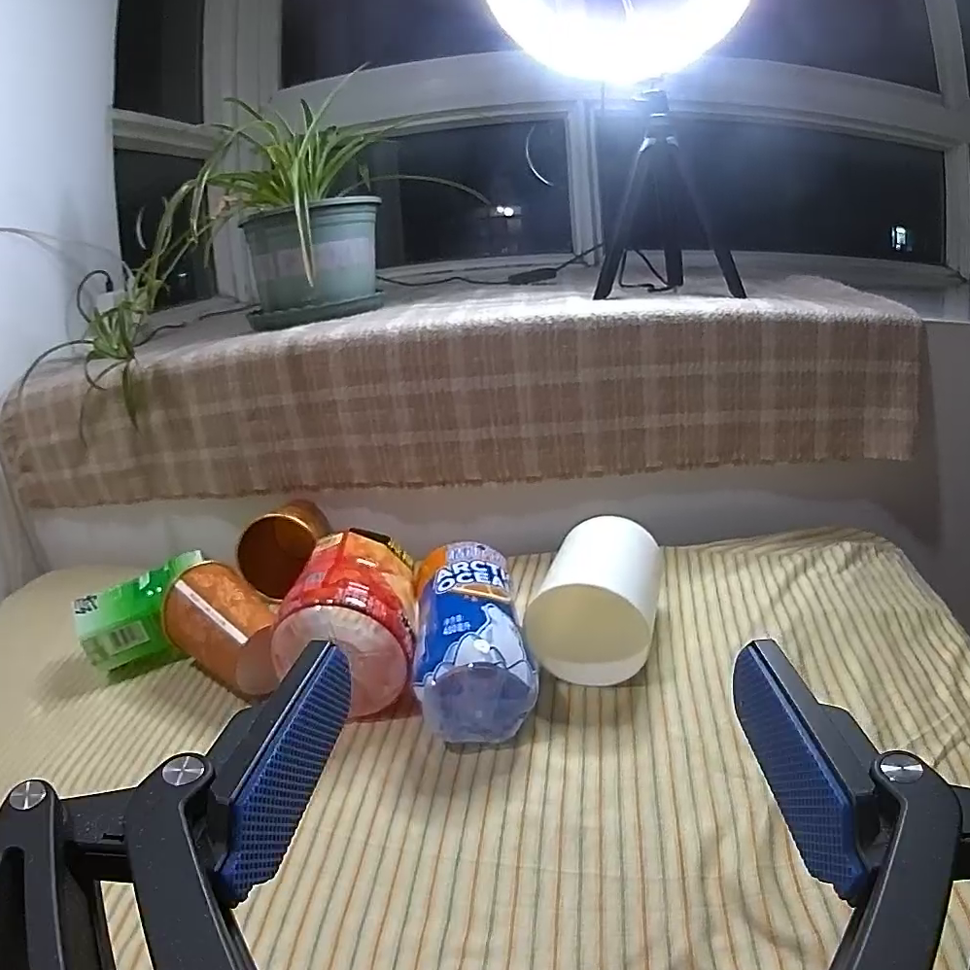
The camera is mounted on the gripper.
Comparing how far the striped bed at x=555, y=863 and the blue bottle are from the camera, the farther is the blue bottle.
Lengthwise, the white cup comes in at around 10.8 centimetres.
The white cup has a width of 6.7 centimetres.
